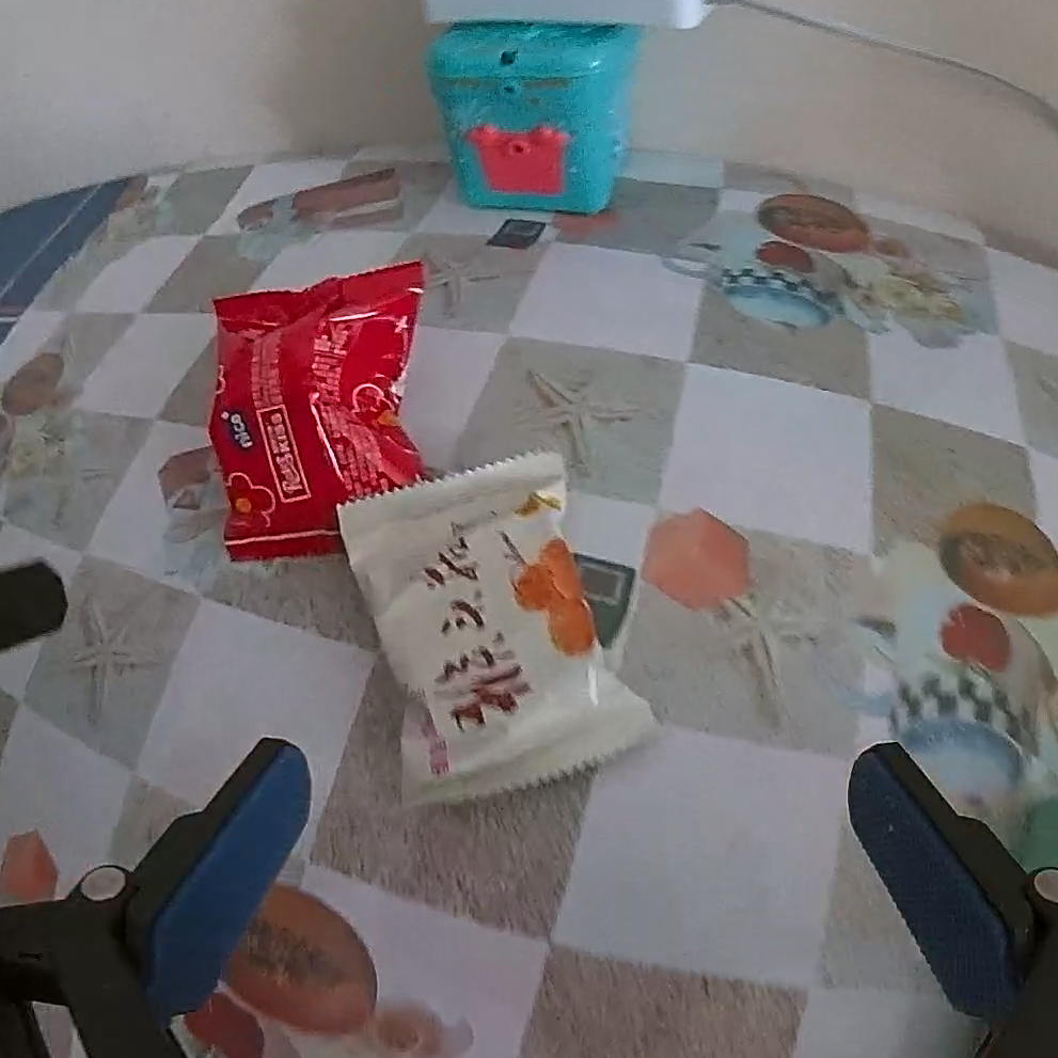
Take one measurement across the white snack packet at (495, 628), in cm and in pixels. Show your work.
True span ~ 5.2 cm
Endpoints: (385, 657), (588, 604)
Span in pixels = sqrt((588 - 385)**2 + (657 - 604)**2) = 210 px
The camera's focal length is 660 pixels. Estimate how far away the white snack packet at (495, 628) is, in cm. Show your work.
Depth = focal length * true span / span in pixels = 660 * 5.2 / 210 = 16.3 cm
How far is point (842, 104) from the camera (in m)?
0.241
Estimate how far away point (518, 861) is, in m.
0.150
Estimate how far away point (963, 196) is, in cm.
25.9
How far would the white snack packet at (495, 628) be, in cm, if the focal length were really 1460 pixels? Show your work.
Depth = focal length * true span / span in pixels = 1460 * 5.2 / 210 = 36.2 cm
